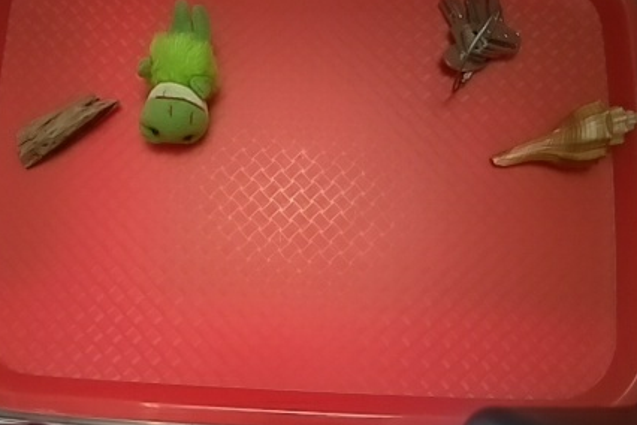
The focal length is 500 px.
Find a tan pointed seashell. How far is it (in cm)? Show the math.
Position in the image: (570, 138)
Edges: (558, 125), (578, 162)
Span in the image = √((578 - 558)² + (162 - 125)²) = 42 px
True span ≈ 2.4 cm
Depth = focal length · true span / span in the image = 500 · 2.4 / 42 = 28.6 cm
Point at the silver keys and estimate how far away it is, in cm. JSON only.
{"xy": [477, 32], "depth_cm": 29.3}
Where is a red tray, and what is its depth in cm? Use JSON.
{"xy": [317, 256], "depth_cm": 29.0}
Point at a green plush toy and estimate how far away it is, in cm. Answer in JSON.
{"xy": [178, 71], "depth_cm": 28.1}
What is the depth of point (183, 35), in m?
0.287
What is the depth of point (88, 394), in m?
0.281
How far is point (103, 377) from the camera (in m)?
0.290
